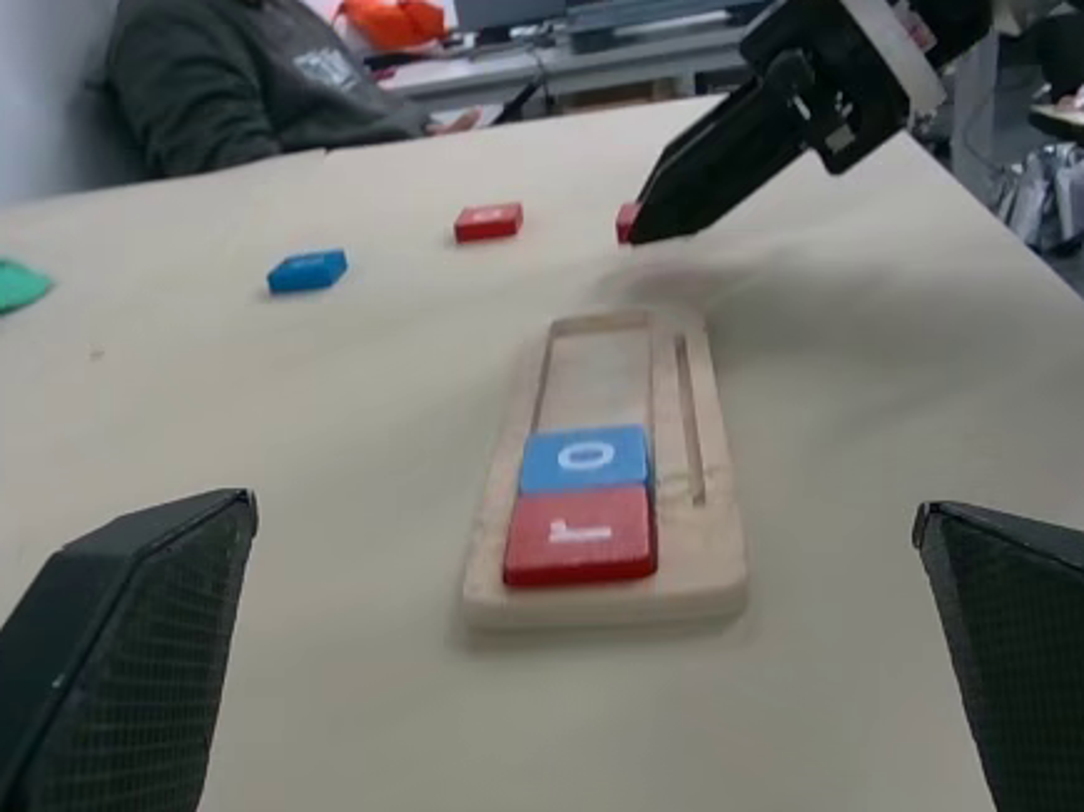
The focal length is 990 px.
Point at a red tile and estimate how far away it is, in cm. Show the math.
Location: (569, 539)
Opposite edges: (508, 545), (655, 531)
Span in pixels = sqrt((655 - 508)^2 + (545 - 531)^2) = 148 px
True span: about 3.0 cm
Depth = focal length * true span / span in pixels = 990 * 3.0 / 148 = 20.1 cm
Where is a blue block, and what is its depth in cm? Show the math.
Location: (564, 462)
Opposite edges: (522, 465), (649, 455)
Span in pixels = sqrt((649 - 522)^2 + (465 - 455)^2) = 127 px
True span: about 3.0 cm
Depth = focal length * true span / span in pixels = 990 * 3.0 / 127 = 23.4 cm
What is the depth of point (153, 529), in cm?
8.3
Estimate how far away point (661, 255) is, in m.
0.386
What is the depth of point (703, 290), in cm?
34.1
